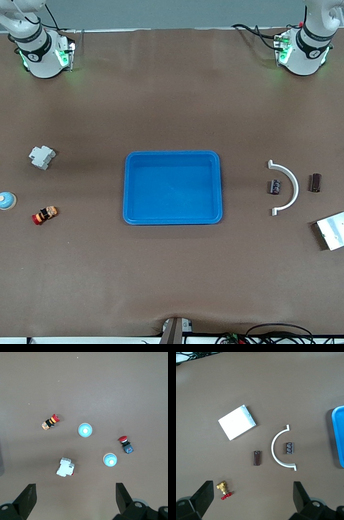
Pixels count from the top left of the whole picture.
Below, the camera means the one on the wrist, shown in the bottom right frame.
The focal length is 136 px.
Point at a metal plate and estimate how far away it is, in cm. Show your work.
Position in the image: (236, 422)
Opposite edges: (224, 430), (250, 414)
Apparent size = √((250 − 224)² + (430 − 414)²) = 31 px
Actual size ≈ 13.1 cm
Depth = focal length × actual size ÷ apparent size = 136 × 13.1 ÷ 31 = 57.5 cm
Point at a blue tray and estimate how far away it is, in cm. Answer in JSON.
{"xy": [337, 439], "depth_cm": 55.3}
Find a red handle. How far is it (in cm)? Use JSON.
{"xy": [226, 496], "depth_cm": 60.7}
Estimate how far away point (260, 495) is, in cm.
62.4
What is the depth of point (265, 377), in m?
0.583
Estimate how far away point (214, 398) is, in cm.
60.2
